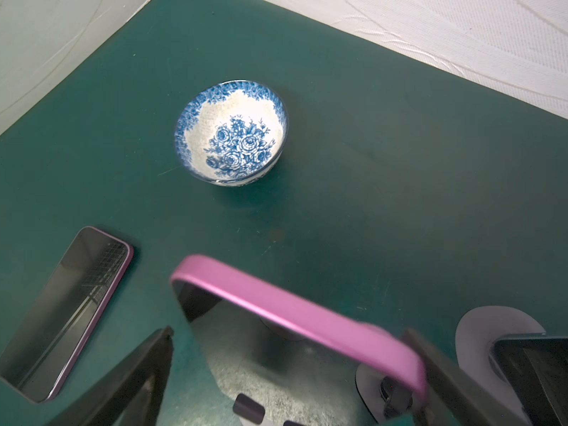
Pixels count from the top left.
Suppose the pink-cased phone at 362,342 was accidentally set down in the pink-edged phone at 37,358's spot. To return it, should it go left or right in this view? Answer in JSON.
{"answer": "right"}
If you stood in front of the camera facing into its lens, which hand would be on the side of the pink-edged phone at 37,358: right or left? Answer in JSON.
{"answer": "right"}
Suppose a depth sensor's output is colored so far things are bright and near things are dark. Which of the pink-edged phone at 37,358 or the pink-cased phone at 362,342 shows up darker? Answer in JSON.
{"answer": "the pink-cased phone"}
